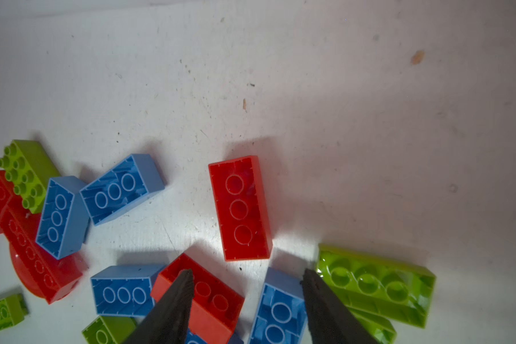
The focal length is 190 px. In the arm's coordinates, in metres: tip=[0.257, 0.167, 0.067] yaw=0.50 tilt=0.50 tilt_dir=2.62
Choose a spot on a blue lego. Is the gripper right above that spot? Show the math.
Blue lego: pixel (131, 183)
Where the gripper would land: (258, 248)
Gap right in the picture ≈ -0.107 m
Gap up in the picture ≈ 0.038 m
Picture right, in the arm's axes = (cos(yaw), sin(yaw)) = (cos(0.50), sin(0.50)) = (0.878, 0.479)
Picture up, in the arm's axes = (-sin(yaw), cos(yaw)) = (-0.479, 0.878)
Move = gap right × picture right + gap up × picture up = -0.107 × (0.878, 0.479) + 0.038 × (-0.479, 0.878) = (-0.112, -0.018) m
Goal = tip + move = (0.257, 0.167) + (-0.112, -0.018) = (0.145, 0.149) m
Length of the move = √((-0.112)² + (-0.018)²) = 0.113 m
Lined up (within 0.02 m)? 0.113 ≥ 0.02, so no
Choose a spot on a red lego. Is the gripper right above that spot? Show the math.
Red lego: pixel (236, 177)
Where the gripper would land: (258, 248)
Gap right in the picture ≈ -0.015 m
Gap up in the picture ≈ 0.045 m
Picture right, in the arm's axes = (cos(yaw), sin(yaw)) = (cos(0.50), sin(0.50)) = (0.878, 0.479)
Picture up, in the arm's axes = (-sin(yaw), cos(yaw)) = (-0.479, 0.878)
Move = gap right × picture right + gap up × picture up = -0.015 × (0.878, 0.479) + 0.045 × (-0.479, 0.878) = (-0.035, 0.032) m
Goal = tip + move = (0.257, 0.167) + (-0.035, 0.032) = (0.222, 0.199) m
Length of the move = √((-0.035)² + 0.032²) = 0.047 m
Lined up (within 0.02 m)? 0.047 ≥ 0.02, so no
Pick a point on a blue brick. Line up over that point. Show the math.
Blue brick: pixel (66, 219)
Where the gripper would land: (258, 248)
Gap right in the picture ≈ -0.180 m
Gap up in the picture ≈ 0.005 m
Picture right, in the arm's axes = (cos(yaw), sin(yaw)) = (cos(0.50), sin(0.50)) = (0.878, 0.479)
Picture up, in the arm's axes = (-sin(yaw), cos(yaw)) = (-0.479, 0.878)
Move = gap right × picture right + gap up × picture up = -0.180 × (0.878, 0.479) + 0.005 × (-0.479, 0.878) = (-0.160, -0.082) m
Goal = tip + move = (0.257, 0.167) + (-0.160, -0.082) = (0.097, 0.085) m
Length of the move = √((-0.160)² + (-0.082)²) = 0.180 m
Lined up before moving (within 0.02 m)? 0.180 ≥ 0.02, so no
